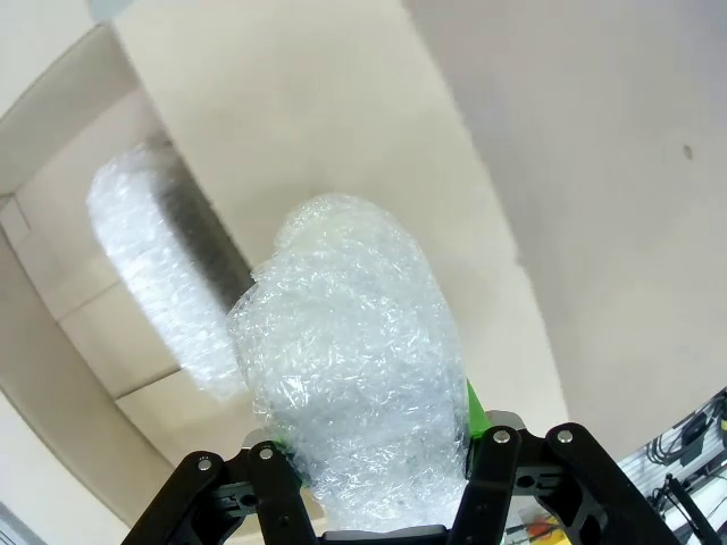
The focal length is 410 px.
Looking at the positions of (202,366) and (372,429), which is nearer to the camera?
(372,429)

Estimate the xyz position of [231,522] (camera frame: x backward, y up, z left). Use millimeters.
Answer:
(-99, -70, 38)

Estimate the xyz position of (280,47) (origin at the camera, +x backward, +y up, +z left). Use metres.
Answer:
(-0.156, 0.099, 0.036)

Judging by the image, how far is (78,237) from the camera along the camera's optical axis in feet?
0.952

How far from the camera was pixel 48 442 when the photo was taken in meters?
0.250

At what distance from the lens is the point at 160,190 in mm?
209

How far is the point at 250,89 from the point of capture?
0.163 meters

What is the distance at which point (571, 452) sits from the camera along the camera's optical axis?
0.091 meters

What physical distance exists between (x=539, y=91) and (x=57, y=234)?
41.1 cm

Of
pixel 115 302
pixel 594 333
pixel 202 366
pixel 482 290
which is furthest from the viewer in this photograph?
pixel 594 333

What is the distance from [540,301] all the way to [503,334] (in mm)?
144

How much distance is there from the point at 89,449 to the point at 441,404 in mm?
347

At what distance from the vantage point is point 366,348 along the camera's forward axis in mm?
97

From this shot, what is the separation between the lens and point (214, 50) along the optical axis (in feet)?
0.510

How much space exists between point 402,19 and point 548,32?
0.571ft

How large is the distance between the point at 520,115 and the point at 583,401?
29.6cm

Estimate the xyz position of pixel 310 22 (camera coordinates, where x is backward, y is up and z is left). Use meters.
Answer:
(-0.151, 0.109, 0.022)

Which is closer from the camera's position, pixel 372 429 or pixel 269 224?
pixel 372 429

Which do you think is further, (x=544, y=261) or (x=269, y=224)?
(x=544, y=261)

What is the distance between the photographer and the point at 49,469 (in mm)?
251

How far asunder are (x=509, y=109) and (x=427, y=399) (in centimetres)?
24.6

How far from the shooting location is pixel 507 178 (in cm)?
29.1

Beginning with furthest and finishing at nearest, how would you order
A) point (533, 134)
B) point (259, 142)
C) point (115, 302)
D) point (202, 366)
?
point (115, 302), point (533, 134), point (202, 366), point (259, 142)
